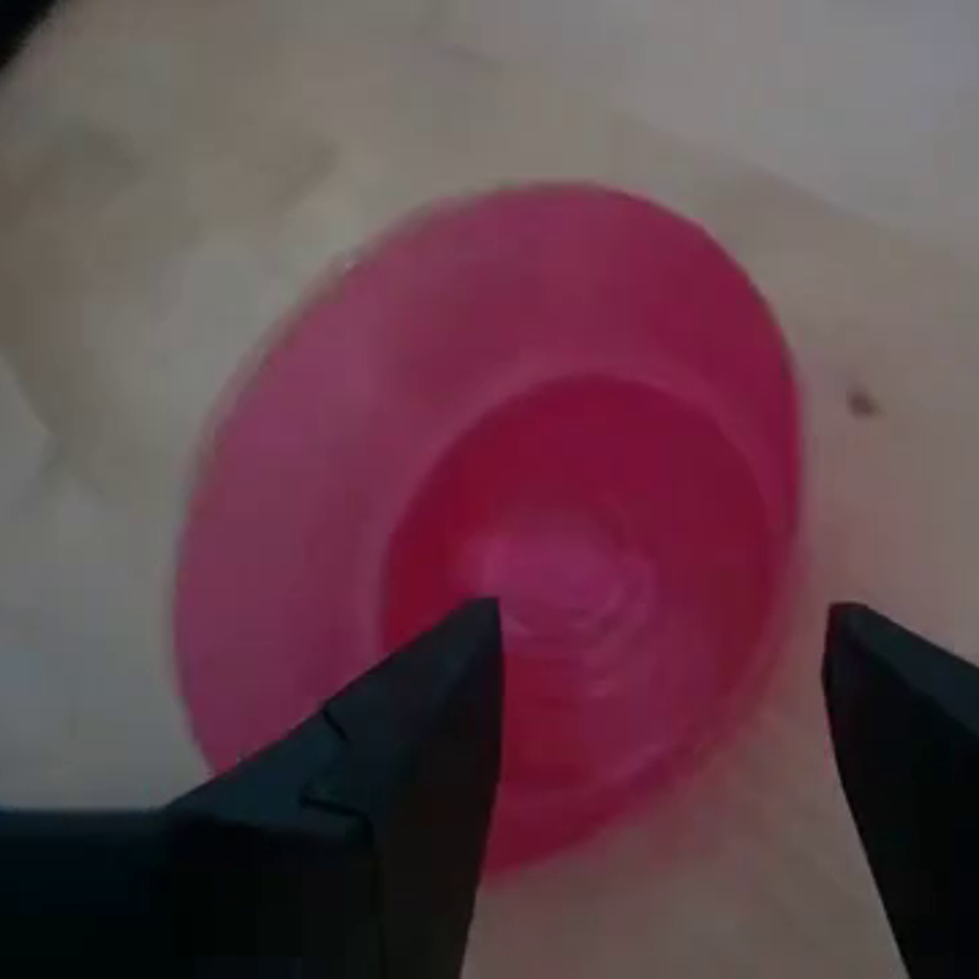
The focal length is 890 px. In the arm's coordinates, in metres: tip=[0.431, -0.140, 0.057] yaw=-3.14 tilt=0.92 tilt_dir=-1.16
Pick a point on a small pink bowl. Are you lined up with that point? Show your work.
Small pink bowl: pixel (507, 518)
Where the gripper would land, going straight down: (778, 724)
Offset right in the image ≈ -0.051 m
Offset up in the image ≈ 0.046 m
Image right, in the arm's axes = (cos(yaw), sin(yaw)) = (cos(-3.14), sin(-3.14)) = (-1.000, -0.002)
Image up, in the arm's axes = (-sin(yaw), cos(yaw)) = (0.002, -1.000)
Move = offset right × image right + offset up × image up = -0.051 × (-1.000, -0.002) + 0.046 × (0.002, -1.000) = (0.051, -0.046) m
Goal = tip + move = (0.431, -0.140) + (0.051, -0.046) = (0.482, -0.186) m
Distance to move = √(0.051² + (-0.046)²) = 0.069 m
Lined up (within 0.02 m)? 0.069 ≥ 0.02, so no
